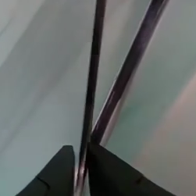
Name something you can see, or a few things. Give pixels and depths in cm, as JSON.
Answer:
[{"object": "thin metal utensil handle", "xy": [93, 84], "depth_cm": 10.3}]

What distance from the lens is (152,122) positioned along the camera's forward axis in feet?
0.374

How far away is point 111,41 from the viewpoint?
9.5cm

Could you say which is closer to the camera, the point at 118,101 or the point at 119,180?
the point at 119,180

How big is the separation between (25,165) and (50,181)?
56mm

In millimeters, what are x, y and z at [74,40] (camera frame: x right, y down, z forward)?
(-9, -21, 94)

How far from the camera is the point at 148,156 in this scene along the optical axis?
12.2cm

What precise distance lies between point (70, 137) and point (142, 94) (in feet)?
0.120

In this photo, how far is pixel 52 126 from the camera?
11.0 cm

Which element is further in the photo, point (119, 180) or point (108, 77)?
point (108, 77)

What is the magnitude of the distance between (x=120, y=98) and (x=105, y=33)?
28 millimetres

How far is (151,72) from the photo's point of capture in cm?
10.3

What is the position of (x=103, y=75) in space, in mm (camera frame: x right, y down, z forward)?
(2, -9, 101)

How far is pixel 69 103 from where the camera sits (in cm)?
10.5

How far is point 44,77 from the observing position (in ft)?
0.325

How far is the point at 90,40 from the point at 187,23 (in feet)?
0.113

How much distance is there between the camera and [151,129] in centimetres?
11.5

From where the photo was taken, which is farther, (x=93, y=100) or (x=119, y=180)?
(x=93, y=100)
